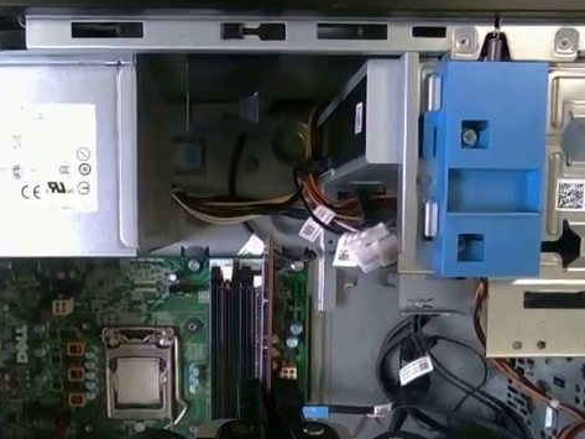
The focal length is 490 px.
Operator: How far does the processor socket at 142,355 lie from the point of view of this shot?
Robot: The depth is 0.343 m.
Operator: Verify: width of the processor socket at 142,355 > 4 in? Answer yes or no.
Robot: no
